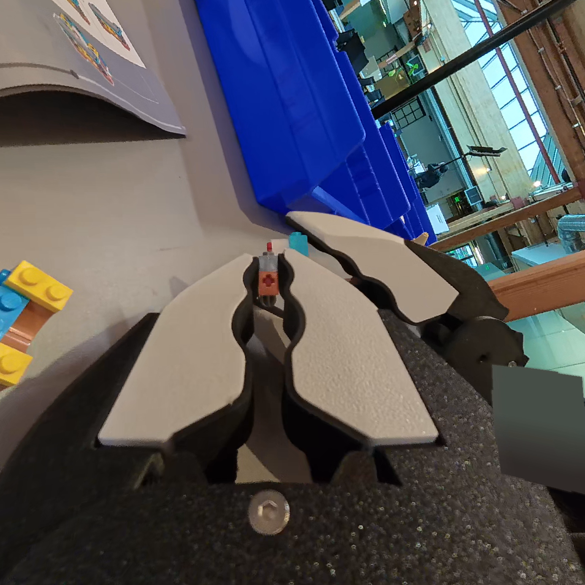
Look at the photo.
Input: depth of the spot at (244,16)
A) 18 inches
B) 12 inches
C) 27 inches
D) 8 inches
Output: B)
Input: In this image, which is closer: the spot at (422,381) or the spot at (125,139)?
A) the spot at (125,139)
B) the spot at (422,381)
Output: B)
Input: What's the range from the camera to the spot at (133,318)?
A) 6 inches
B) 3 inches
Output: A)
Input: The spot at (44,331) further away than the spot at (252,6)?
A) No
B) Yes
Output: A)
Input: Using depth, how far is the spot at (44,331) from the spot at (244,16)?
A) 13 inches
B) 18 inches
Output: A)
Input: What is the direct line distance between the spot at (133,318) and the spot at (267,473)?
A) 4 inches
B) 2 inches
C) 9 inches
Output: A)
Input: How far is it from the spot at (252,6) over to the spot at (422,381)?
A) 14 inches
B) 9 inches
C) 22 inches
D) 33 inches
Output: A)
Input: For this image, determine the depth of the spot at (267,473).
A) 12 inches
B) 20 inches
C) 7 inches
D) 33 inches
Output: C)
